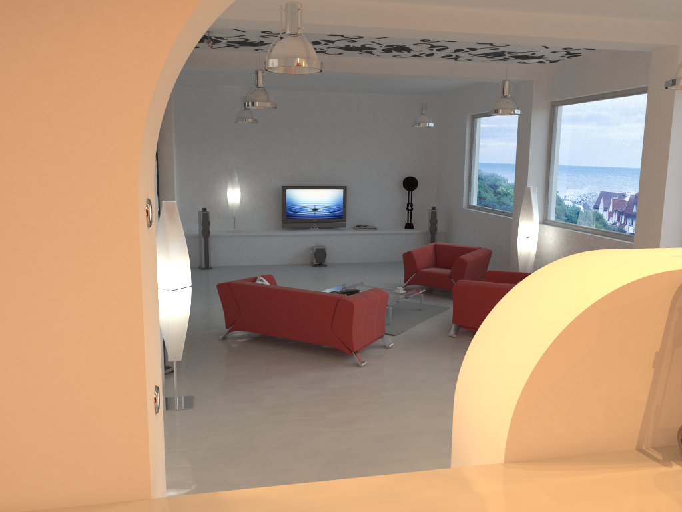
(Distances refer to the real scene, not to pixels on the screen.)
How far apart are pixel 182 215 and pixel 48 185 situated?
10560 mm

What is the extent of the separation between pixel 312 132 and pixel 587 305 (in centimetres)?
1056

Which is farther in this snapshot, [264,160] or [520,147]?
[264,160]

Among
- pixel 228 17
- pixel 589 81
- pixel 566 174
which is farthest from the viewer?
pixel 566 174

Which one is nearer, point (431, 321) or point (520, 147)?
point (431, 321)

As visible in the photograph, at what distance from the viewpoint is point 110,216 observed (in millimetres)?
1837

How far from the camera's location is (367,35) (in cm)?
559

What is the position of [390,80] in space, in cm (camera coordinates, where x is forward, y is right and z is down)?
(1033, 87, -307)

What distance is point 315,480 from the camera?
3996mm

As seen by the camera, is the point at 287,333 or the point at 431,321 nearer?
the point at 287,333

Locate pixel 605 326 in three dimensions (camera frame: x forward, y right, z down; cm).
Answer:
(227, 101, 27)

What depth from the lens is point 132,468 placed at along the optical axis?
1.98 metres

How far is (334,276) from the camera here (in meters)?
10.9

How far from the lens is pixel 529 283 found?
266 centimetres

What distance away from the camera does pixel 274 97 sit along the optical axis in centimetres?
1206

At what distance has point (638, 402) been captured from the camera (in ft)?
7.74

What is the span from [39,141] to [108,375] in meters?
0.76

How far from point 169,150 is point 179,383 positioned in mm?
3393

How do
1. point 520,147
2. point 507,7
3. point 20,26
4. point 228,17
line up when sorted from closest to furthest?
point 20,26 < point 228,17 < point 507,7 < point 520,147

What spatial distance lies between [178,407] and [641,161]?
5.79 m

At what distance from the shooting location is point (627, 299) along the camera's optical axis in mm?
2270

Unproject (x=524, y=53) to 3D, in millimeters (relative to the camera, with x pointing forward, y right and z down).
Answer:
(7550, 2345, -2592)

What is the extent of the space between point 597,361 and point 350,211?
10598 mm
